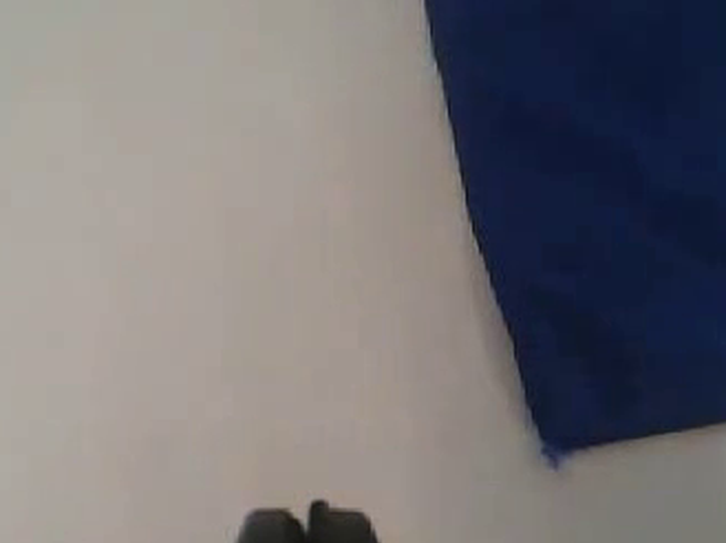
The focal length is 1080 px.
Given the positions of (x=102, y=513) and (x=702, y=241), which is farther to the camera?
(x=702, y=241)

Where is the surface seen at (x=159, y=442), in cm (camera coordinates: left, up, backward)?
(4.9, -4.2, -26.0)

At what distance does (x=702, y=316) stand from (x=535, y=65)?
8.3cm

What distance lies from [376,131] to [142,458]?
0.11 m

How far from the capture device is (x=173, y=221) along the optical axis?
0.918ft

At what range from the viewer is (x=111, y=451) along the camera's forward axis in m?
0.26

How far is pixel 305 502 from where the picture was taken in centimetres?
26.3

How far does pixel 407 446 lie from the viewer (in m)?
0.27

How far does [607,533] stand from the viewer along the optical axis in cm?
27.6

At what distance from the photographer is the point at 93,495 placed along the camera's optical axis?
0.829 ft

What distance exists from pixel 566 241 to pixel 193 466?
0.380 feet

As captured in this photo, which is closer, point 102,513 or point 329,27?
point 102,513

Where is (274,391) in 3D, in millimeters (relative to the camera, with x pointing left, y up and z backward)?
(22, -30, -270)

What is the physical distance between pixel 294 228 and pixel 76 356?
6.6 centimetres

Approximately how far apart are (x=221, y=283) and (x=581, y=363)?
0.10 m

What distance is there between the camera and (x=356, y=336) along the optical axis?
279 millimetres

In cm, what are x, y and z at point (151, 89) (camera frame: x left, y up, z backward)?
(5.7, 4.9, -29.1)

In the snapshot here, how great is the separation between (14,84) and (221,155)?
5.8 cm

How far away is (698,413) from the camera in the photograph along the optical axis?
28.8 cm

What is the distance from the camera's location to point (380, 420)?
27.3 cm
